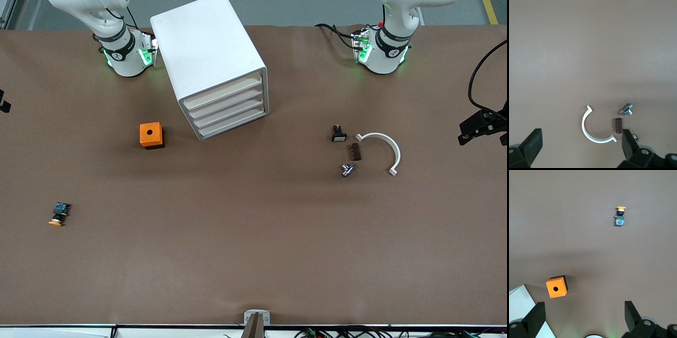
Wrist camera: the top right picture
Operator: Should you shift left or right to be lined up with the brown block located at (618, 125)?
Robot: right
Operator: Given the gripper's current pointing direction, how far ahead of the fingertips is the metal fitting located at (627, 110) (centimeters)?
Robot: 40.4 centimeters
Operator: In the left-right direction, how far is the metal fitting located at (627, 110) from the fingers (centimeters)?
Robot: 16.6 centimeters right
Operator: If we only count the gripper's forward direction, how far is the brown block located at (618, 125) from the fingertips (centimeters)?
Robot: 40.1 centimeters
